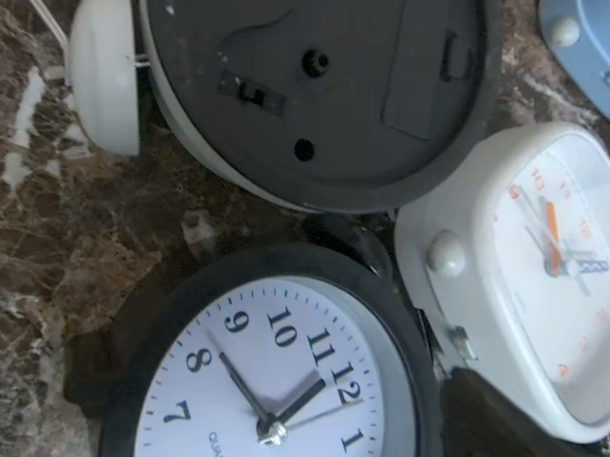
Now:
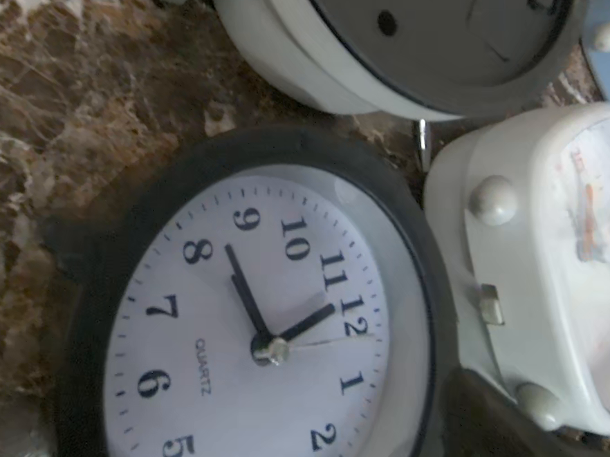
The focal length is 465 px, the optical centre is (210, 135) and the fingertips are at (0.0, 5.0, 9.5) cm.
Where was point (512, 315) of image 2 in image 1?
[481, 353]
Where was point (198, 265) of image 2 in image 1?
[201, 371]
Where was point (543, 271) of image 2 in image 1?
[498, 314]
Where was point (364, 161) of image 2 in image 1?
[325, 259]
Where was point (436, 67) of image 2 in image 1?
[356, 173]
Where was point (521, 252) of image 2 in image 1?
[478, 298]
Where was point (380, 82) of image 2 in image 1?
[305, 206]
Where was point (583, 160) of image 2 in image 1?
[542, 177]
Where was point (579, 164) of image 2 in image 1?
[539, 181]
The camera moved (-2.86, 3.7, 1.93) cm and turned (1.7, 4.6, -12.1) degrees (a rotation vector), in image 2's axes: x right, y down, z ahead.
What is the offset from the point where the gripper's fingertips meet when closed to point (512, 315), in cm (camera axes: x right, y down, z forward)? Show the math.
Match in image 1: (481, 353)
Lens distortion: small
Without the rotation = (481, 353) rotated by (-1.7, -4.6, 12.1) degrees = (386, 409)
Shift in x = 386 − 512 = -126 px
Pixels from centre = 386 − 210 = 176 px
Depth = (focal length × move right − pixels from centre × move ahead) ÷ shift = (465 × (-2.86) − 176 × 1.93) ÷ (-126) = (-1329.9 − 339.68) ÷ (-126) = -1669.58 ÷ (-126) = 13.3 cm
Right of the camera ≈ 8.7 cm
Down from the camera ≈ 4.8 cm
Offset = (right, down, depth) − fingertips = (8.7, 4.8, 13.3) − (0.0, 5.0, 9.5) = (8.7, -0.2, 3.8) cm
Between the fingers? no
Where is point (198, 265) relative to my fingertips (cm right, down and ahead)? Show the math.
Match in image 1: (201, 371)
Lens distortion: small, but non-square pixels can throw off triangulation
Depth ≈ 10.6 cm
Right of the camera ≈ -0.3 cm
Down from the camera ≈ 2.8 cm
Offset = (right, down, depth) − fingertips = (-0.3, 2.8, 10.6) − (0.0, 5.0, 9.5) = (-0.3, -2.2, 1.1) cm
Between the fingers? no
